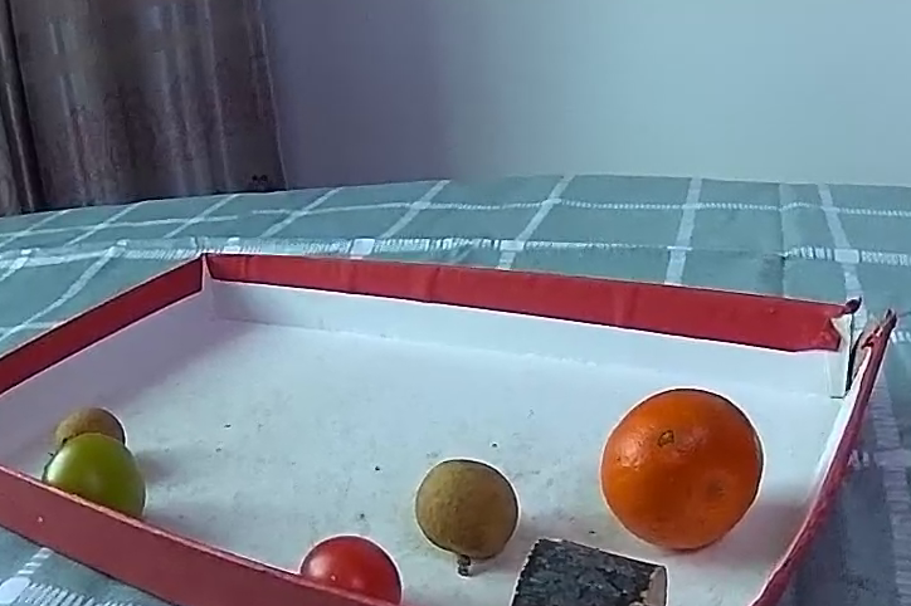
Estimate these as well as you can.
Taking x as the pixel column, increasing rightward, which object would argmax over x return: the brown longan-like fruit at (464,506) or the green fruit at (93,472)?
the brown longan-like fruit
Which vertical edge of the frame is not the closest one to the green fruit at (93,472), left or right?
right
